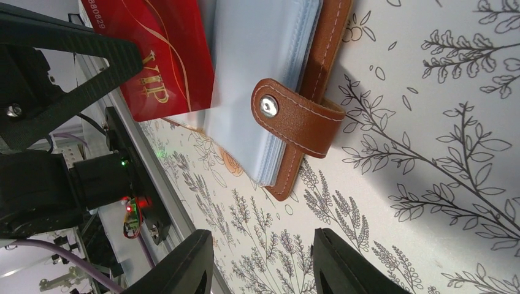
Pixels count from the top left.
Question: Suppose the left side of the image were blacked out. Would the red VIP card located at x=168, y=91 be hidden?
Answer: yes

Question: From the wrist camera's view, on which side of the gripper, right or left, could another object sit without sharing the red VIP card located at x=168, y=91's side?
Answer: right

